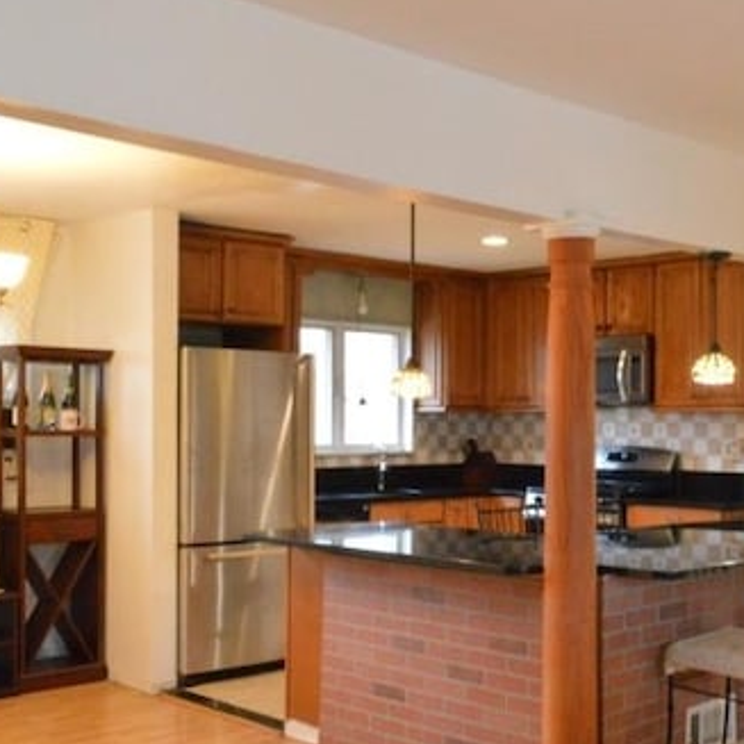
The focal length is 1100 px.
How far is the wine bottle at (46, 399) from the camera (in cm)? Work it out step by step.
Opposite edges: (46, 373), (46, 431)
Real span: about 30.1 cm
Apparent span = 431 - 373 = 58 px
Distance from the camera = focal length * real span / apparent span = 1100 * 30.1 / 58 = 570.9 cm
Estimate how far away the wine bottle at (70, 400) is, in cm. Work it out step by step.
Opposite edges: (74, 368), (74, 431)
Real span: about 33.2 cm
Apparent span = 431 - 368 = 63 px
Distance from the camera = focal length * real span / apparent span = 1100 * 33.2 / 63 = 579.7 cm
